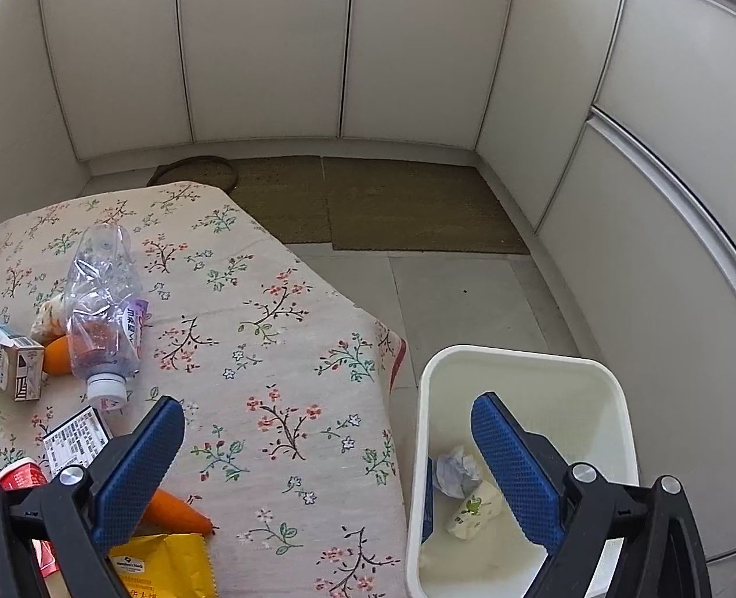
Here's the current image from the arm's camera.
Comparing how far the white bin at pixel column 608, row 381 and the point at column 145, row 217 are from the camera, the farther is the point at column 145, row 217.
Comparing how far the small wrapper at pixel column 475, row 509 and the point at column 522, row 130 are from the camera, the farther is the point at column 522, row 130.
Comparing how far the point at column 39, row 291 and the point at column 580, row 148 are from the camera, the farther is the point at column 580, row 148.
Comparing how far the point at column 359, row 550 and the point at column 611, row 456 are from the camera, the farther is the point at column 611, row 456.
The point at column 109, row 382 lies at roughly 0.200m from the camera.
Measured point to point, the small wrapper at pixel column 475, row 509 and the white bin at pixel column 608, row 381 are 0.234m apart.
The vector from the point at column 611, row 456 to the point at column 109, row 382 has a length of 0.443m.
